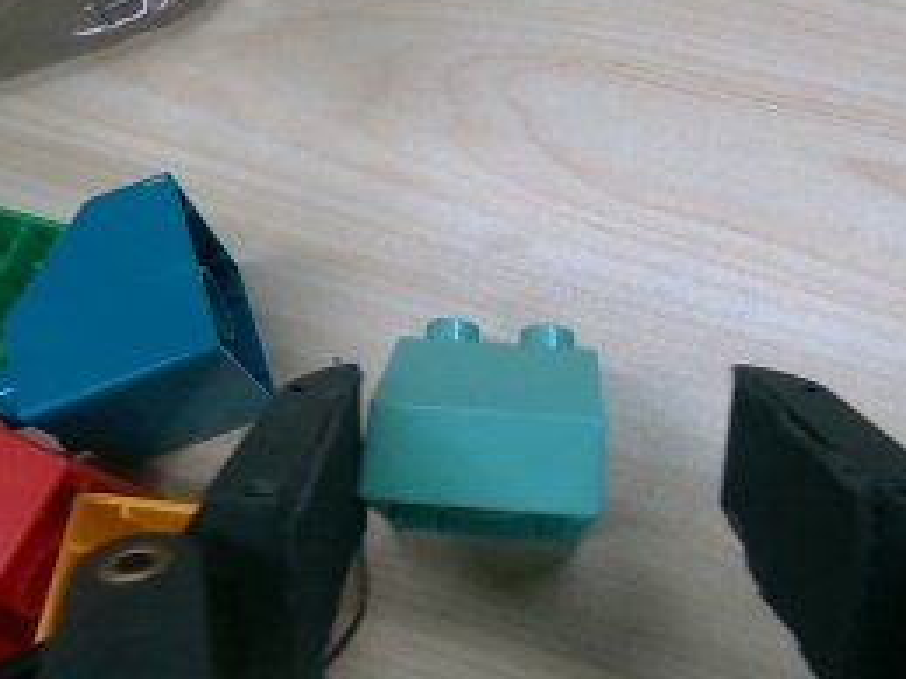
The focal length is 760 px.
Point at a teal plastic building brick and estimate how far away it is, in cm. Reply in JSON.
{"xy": [484, 449], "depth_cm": 8.9}
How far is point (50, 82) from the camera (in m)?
0.161
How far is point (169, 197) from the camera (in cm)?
11.3
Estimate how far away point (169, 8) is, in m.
0.164
